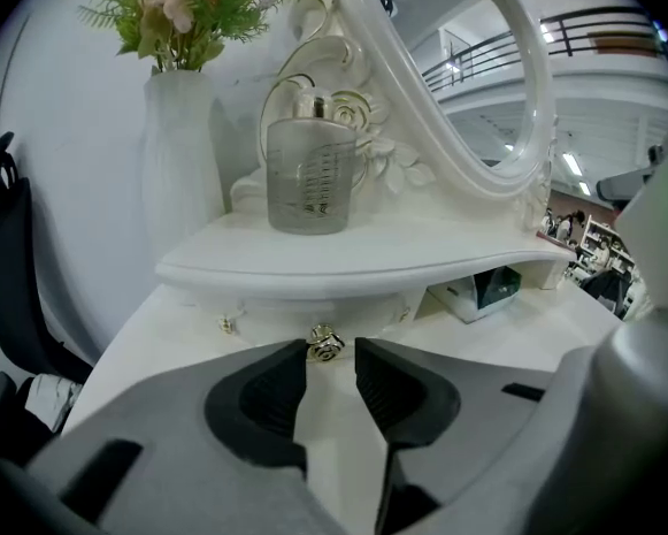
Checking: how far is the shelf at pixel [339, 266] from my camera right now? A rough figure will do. Around 9cm.
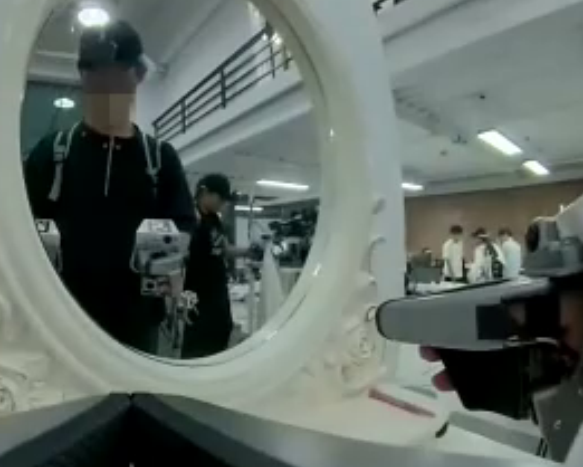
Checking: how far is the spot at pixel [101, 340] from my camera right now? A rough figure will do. Around 28cm.
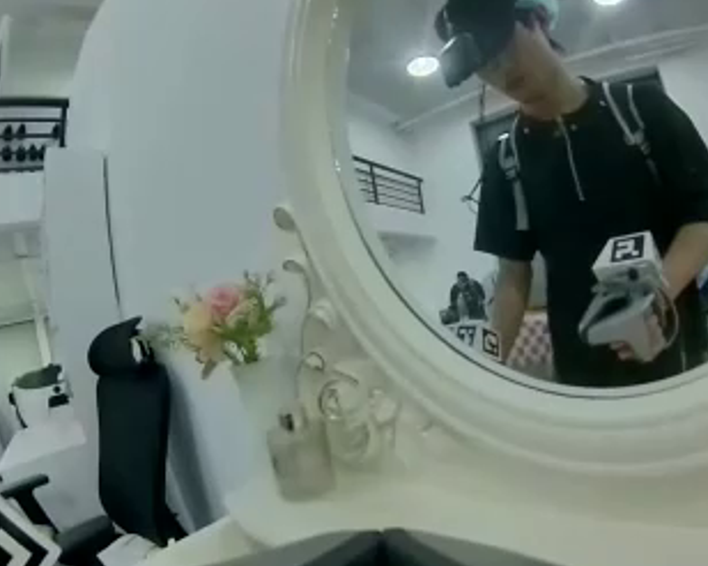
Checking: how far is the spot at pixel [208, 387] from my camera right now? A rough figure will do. Around 71cm.
